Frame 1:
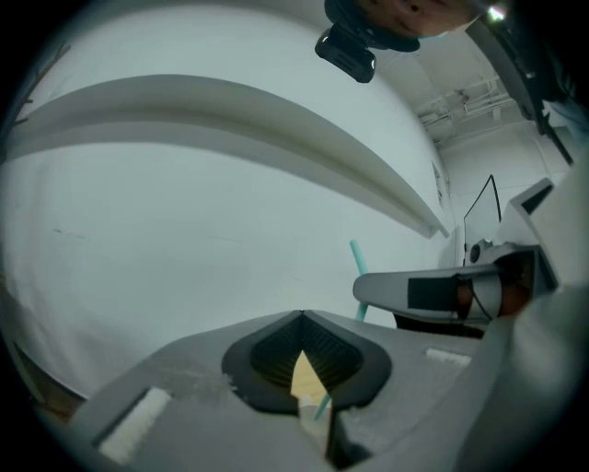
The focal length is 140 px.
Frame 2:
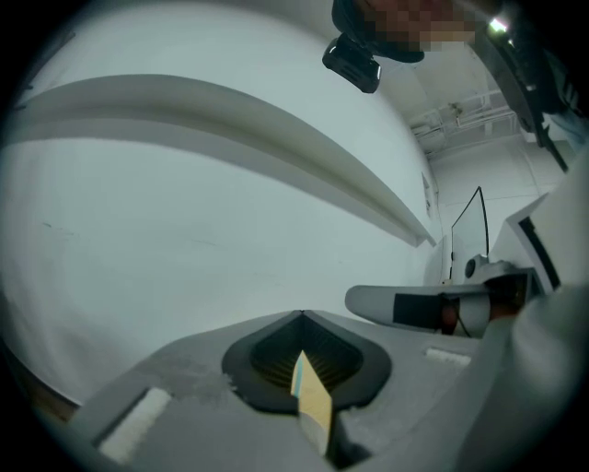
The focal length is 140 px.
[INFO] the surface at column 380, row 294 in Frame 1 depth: 3.7 inches
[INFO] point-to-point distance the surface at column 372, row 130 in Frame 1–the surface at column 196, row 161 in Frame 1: 27.5 inches
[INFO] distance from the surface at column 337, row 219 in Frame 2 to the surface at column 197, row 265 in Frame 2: 22.8 inches
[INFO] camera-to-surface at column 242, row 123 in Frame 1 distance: 15.5 inches
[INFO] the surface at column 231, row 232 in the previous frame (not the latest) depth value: 15.2 inches
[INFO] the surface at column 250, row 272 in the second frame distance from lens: 16.9 inches
